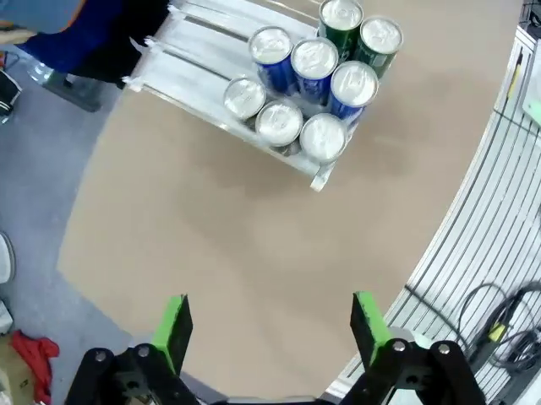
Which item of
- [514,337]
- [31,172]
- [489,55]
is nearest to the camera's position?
[489,55]

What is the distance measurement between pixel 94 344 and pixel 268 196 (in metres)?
1.824

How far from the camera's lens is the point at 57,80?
111.2 centimetres

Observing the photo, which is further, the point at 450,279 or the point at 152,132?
the point at 450,279

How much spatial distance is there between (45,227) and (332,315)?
1902 mm

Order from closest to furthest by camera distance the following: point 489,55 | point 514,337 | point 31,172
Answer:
point 489,55 → point 514,337 → point 31,172

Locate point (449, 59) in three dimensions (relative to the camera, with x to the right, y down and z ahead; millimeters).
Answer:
(299, -245, 409)

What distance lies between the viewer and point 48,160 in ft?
5.046

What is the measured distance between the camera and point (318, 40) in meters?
0.304

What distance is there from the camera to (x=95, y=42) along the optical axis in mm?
521

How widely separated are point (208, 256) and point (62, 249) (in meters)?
0.346

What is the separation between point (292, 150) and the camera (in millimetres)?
406

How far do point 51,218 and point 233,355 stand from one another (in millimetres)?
1694

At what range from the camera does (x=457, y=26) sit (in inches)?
15.72

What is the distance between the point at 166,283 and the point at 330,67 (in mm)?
428

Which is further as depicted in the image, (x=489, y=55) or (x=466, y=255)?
(x=466, y=255)

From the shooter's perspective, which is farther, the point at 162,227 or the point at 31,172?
the point at 31,172

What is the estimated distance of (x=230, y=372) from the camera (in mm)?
496

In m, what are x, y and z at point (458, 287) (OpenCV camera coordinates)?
(0.407, 0.180, 0.557)

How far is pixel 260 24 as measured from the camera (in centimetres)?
44.2

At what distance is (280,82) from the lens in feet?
1.206

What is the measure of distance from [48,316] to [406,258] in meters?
2.231

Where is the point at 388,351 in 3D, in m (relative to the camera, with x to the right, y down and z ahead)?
(0.042, 0.053, 0.096)
